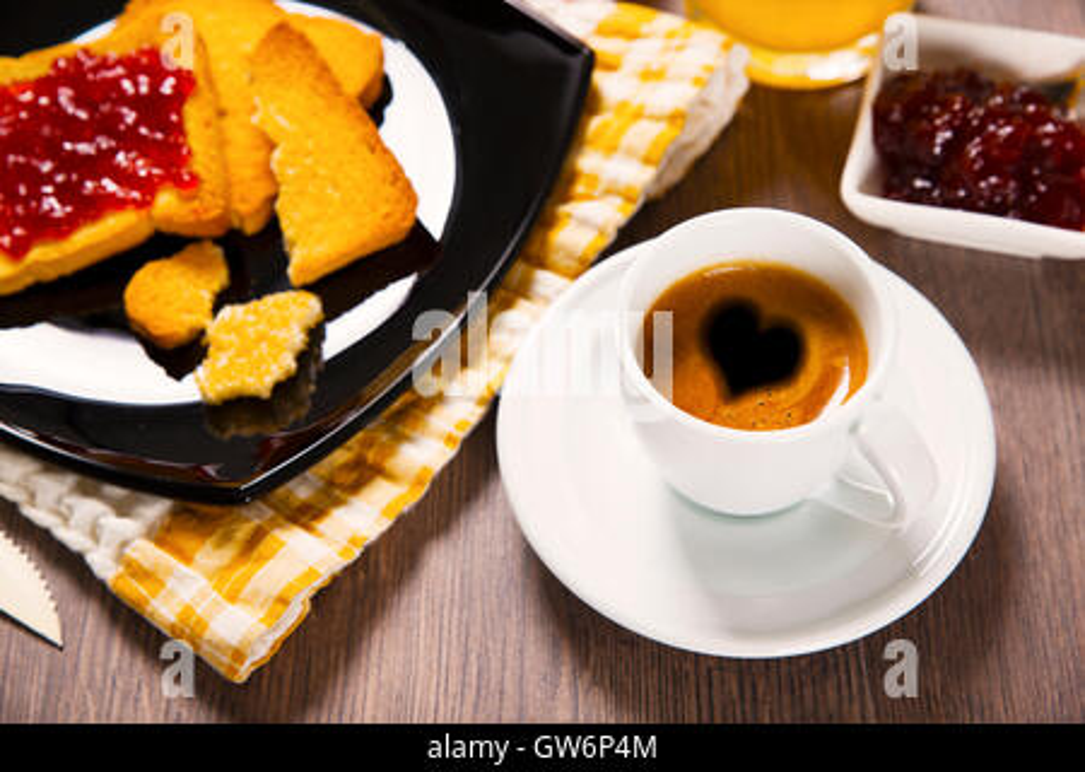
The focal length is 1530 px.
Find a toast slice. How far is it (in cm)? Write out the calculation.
Position in the image: (326, 162)
Edges: (278, 25), (360, 256)
Size in pixels = sqrt((360 - 278)^2 + (256 - 25)^2) = 245 px
Real size: about 7.2 cm
Distance = focal length * real size / size in pixels = 1530 * 7.2 / 245 = 45.0 cm
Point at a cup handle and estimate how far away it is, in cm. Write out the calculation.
Position in the image: (888, 466)
Edges: (869, 522), (905, 416)
Size in pixels = sqrt((905 - 869)^2 + (522 - 416)^2) = 112 px
Real size: about 2.7 cm
Distance = focal length * real size / size in pixels = 1530 * 2.7 / 112 = 36.9 cm
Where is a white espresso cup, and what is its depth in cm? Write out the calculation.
Position in the image: (779, 449)
Edges: (676, 227), (881, 524)
Size in pixels = sqrt((881 - 676)^2 + (524 - 227)^2) = 361 px
Real size: about 8.8 cm
Distance = focal length * real size / size in pixels = 1530 * 8.8 / 361 = 37.3 cm
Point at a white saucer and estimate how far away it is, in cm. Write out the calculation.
Position in the image: (705, 546)
Edges: (502, 469), (975, 531)
Size in pixels = sqrt((975 - 502)^2 + (531 - 469)^2) = 477 px
Real size: about 12.2 cm
Distance = focal length * real size / size in pixels = 1530 * 12.2 / 477 = 39.1 cm
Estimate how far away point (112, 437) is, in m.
0.416
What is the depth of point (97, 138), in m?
0.457
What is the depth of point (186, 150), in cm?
45.6
